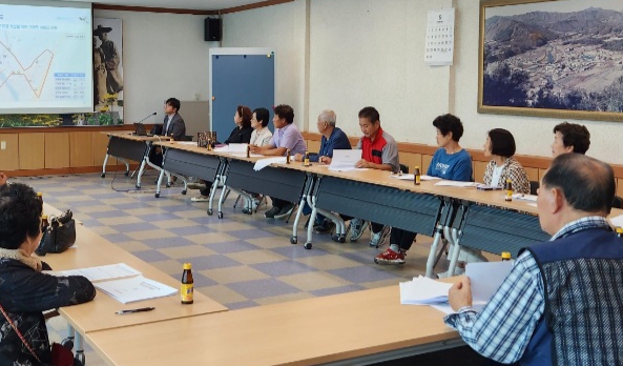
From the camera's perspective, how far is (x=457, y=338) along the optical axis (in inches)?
96.8

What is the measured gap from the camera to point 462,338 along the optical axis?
2279 mm

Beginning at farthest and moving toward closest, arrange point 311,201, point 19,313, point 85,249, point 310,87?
point 310,87, point 311,201, point 85,249, point 19,313

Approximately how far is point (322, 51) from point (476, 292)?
9.21 meters

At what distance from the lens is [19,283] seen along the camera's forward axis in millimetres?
2390

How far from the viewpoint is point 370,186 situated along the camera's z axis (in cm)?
643

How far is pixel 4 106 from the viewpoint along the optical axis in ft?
39.7

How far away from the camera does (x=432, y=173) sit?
6627 millimetres

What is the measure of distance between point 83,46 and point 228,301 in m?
8.47

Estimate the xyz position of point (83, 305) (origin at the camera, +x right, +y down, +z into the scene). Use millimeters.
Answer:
(-775, 416, 2606)

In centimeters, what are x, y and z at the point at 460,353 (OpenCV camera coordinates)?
(49, 57, 263)

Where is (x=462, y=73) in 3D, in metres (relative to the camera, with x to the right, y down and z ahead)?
(1.69, -1.23, 9.11)

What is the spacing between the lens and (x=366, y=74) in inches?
417

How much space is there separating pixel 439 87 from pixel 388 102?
1017mm

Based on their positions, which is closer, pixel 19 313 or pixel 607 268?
pixel 607 268

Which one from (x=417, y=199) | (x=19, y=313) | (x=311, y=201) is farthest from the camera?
(x=311, y=201)

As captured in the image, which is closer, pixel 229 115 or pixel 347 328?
pixel 347 328

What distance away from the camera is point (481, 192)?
5586mm

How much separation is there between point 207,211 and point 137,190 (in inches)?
87.7

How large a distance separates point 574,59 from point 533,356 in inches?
246

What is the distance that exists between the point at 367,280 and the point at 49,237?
2958 mm

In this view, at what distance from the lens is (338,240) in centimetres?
748

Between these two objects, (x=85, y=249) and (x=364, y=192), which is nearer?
(x=85, y=249)
